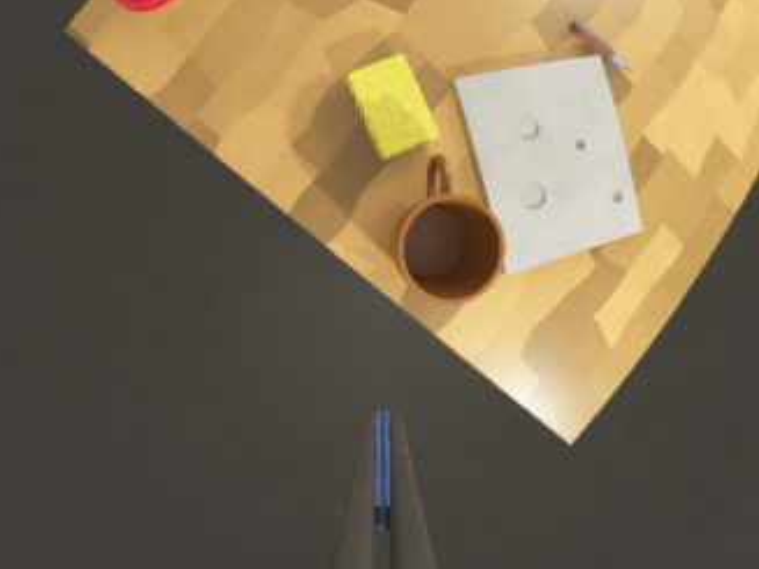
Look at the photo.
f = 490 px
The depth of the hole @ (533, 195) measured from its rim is 0.4 cm.
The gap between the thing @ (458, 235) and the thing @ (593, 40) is 23.2 cm.
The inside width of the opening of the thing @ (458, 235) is 8.5 cm.
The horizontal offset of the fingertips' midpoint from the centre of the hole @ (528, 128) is 24.6 cm.
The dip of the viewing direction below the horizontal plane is 78 degrees.
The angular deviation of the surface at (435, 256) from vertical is 90 degrees.
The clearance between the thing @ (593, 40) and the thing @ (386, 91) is 20.1 cm.
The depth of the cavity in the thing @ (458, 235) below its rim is 8.7 cm.
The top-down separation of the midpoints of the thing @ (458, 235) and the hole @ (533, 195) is 12.0 cm.
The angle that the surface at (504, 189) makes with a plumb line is 90 degrees.
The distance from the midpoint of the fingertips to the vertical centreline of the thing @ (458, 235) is 9.9 cm.
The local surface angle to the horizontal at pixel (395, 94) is 0 degrees.
